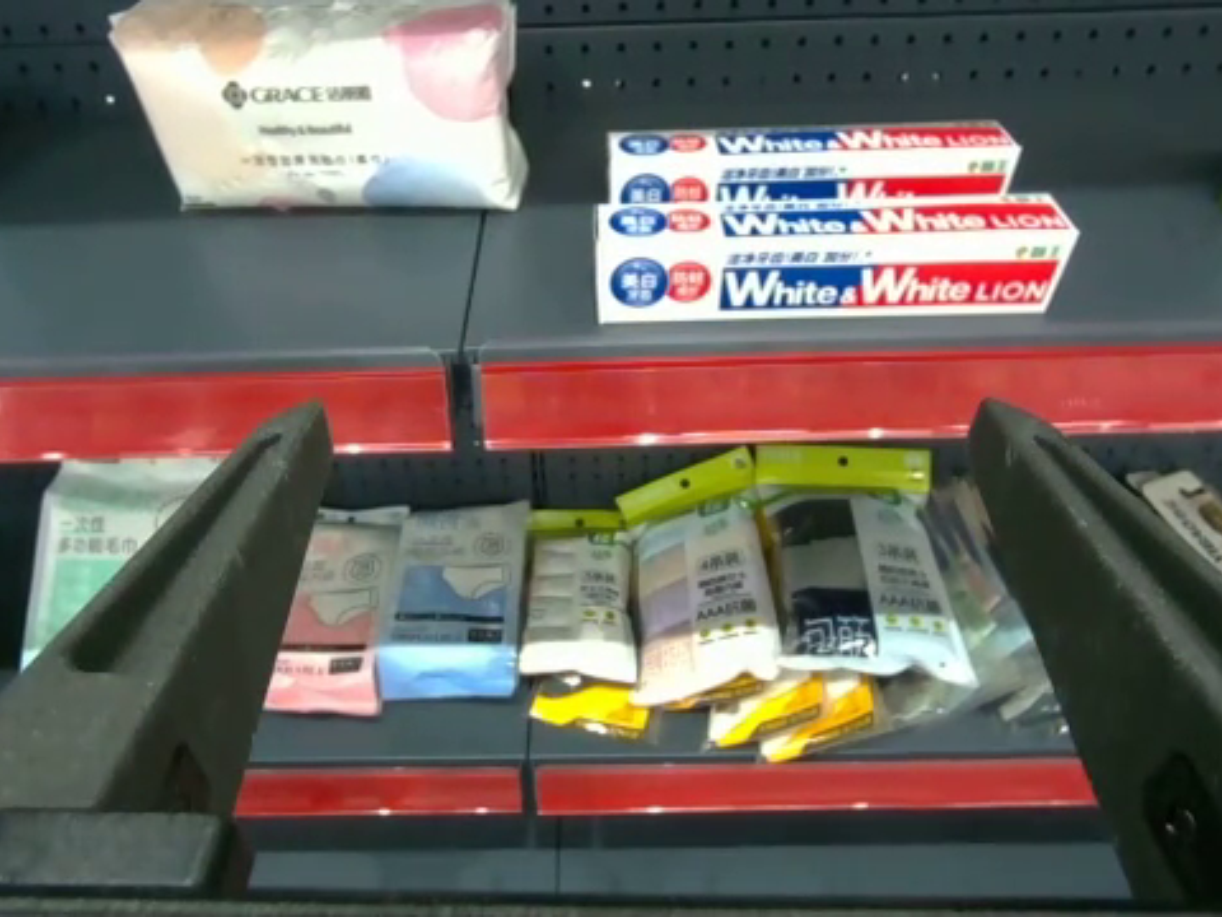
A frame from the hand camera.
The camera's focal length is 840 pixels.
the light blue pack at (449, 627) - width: 0.104 m.
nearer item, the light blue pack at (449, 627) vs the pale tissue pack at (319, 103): The pale tissue pack.
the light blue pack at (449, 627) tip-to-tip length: 0.177 m.
